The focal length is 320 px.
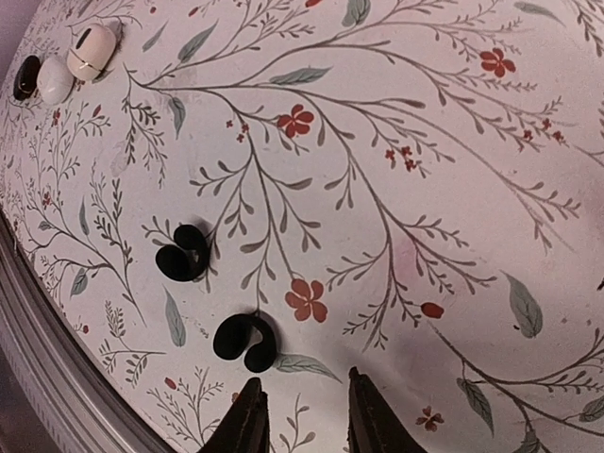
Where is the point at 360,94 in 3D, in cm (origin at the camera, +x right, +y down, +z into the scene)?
(2.3, -5.2, 12.1)

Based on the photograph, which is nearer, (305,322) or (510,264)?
(510,264)

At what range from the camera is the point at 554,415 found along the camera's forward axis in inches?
3.27

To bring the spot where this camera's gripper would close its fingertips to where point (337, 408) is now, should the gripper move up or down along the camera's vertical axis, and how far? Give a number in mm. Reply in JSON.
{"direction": "down", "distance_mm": 22}

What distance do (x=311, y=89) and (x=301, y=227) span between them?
5.9cm

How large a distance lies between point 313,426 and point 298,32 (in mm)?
177

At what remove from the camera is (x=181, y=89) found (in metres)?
0.158

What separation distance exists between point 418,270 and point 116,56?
0.244 meters

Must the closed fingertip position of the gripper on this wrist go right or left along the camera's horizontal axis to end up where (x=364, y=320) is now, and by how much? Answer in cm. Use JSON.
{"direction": "right", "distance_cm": 2.2}

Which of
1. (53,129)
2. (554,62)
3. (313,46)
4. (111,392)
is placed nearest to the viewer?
(554,62)

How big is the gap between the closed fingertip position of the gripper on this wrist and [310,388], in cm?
3.1

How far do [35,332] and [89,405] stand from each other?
0.105 metres

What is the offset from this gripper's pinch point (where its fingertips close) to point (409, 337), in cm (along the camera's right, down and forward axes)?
(3.7, -1.1, 1.5)

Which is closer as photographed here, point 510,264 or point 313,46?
point 510,264

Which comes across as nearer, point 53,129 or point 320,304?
point 320,304

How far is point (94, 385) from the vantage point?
0.186 metres

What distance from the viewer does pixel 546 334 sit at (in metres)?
0.089

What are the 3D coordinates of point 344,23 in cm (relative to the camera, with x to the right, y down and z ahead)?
(1.9, -9.1, 12.5)

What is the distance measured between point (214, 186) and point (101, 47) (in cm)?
15.6

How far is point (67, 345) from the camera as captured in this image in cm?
19.9

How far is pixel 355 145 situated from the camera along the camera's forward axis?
0.121m

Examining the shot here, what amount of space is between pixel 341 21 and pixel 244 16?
56mm

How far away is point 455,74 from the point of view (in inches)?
4.22

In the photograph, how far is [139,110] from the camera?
17.1 centimetres

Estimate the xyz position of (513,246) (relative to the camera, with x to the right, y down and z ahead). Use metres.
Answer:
(0.074, 0.008, 0.097)

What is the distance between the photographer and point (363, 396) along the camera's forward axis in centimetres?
7.8

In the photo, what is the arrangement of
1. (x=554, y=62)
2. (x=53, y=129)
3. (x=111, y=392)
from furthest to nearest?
1. (x=53, y=129)
2. (x=111, y=392)
3. (x=554, y=62)
